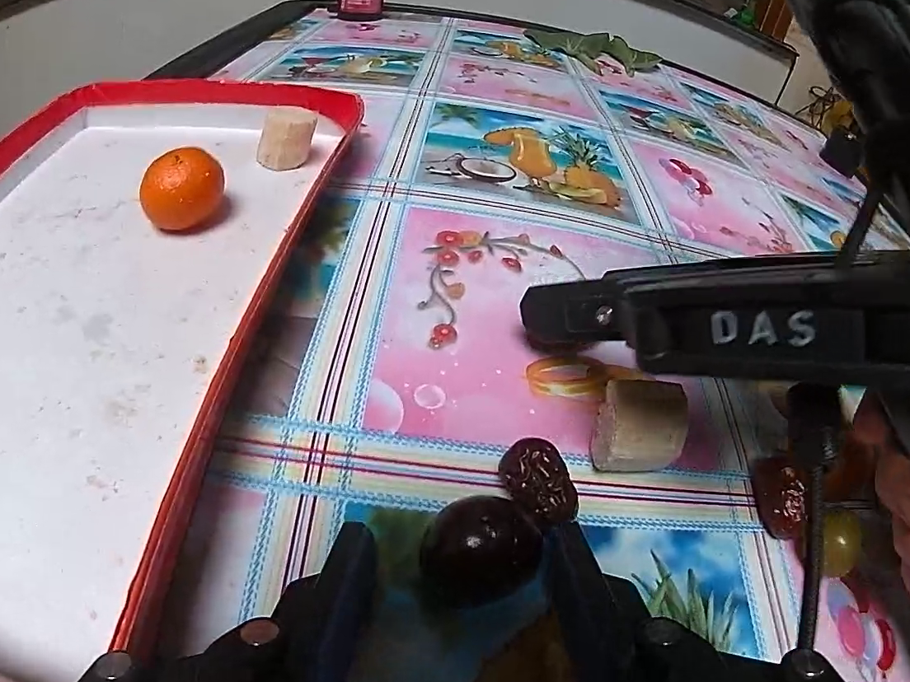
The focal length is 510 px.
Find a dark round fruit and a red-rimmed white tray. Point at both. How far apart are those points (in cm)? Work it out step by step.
Dark round fruit: at (480, 552), depth ≈ 11.1 cm
Red-rimmed white tray: at (171, 515), depth ≈ 9.6 cm
Difference across the image ≈ 6.8 cm
Depth difference = 11.1 - 9.6 = 1.5 cm
Total distance = √(difference across the image² + depth difference²) = √(6.8² + 1.5²) = 7.0 cm
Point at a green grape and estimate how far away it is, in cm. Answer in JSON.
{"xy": [841, 539], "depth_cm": 12.9}
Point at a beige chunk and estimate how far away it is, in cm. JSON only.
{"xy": [286, 140], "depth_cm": 21.2}
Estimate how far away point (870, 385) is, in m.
0.066
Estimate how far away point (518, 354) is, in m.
0.179
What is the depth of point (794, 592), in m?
0.135
